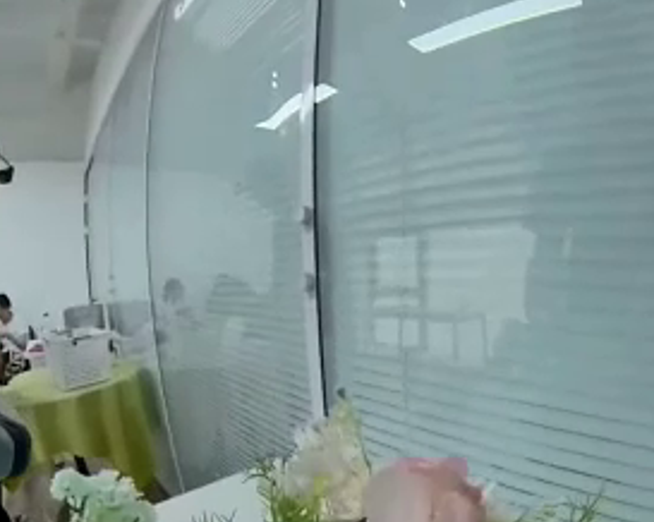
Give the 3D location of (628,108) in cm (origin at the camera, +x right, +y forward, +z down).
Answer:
(26.7, 26.7, -16.2)

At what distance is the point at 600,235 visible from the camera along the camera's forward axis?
0.284 meters

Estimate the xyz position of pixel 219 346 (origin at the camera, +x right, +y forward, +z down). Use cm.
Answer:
(-28.0, 92.7, 20.7)

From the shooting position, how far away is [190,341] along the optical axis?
3.647ft

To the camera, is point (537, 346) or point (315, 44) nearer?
point (537, 346)

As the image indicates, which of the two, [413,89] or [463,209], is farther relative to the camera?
[413,89]

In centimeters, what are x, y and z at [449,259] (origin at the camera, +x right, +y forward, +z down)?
(14.3, 41.9, -0.5)

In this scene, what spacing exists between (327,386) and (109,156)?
2.474 meters

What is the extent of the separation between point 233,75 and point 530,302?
33.03 inches

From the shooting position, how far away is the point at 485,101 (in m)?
0.389

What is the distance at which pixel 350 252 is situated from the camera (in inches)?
21.66

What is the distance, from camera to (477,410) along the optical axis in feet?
1.230

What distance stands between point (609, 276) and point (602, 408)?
133 mm

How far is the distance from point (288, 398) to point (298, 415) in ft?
0.132

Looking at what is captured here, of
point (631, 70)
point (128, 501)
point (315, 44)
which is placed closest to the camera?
point (631, 70)

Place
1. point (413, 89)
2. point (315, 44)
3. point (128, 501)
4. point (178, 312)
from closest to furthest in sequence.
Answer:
1. point (128, 501)
2. point (413, 89)
3. point (315, 44)
4. point (178, 312)

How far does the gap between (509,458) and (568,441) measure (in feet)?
0.260

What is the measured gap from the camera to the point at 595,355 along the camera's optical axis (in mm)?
276

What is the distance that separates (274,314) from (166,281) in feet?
2.412

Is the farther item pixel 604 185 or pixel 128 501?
pixel 128 501

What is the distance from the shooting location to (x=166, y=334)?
1326 mm

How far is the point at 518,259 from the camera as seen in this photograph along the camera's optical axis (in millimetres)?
349

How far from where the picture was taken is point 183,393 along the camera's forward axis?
1231mm
